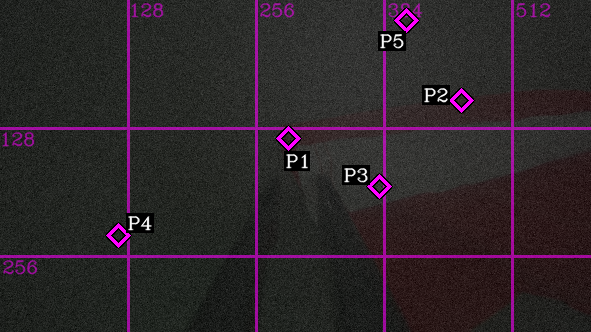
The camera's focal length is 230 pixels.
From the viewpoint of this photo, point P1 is 11.8 cm away.
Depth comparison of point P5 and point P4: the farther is point P5.
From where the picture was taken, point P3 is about 12.2 cm away.
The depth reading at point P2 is 15.3 cm.
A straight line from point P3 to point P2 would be 9.7 cm long.
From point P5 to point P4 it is 23.3 cm.
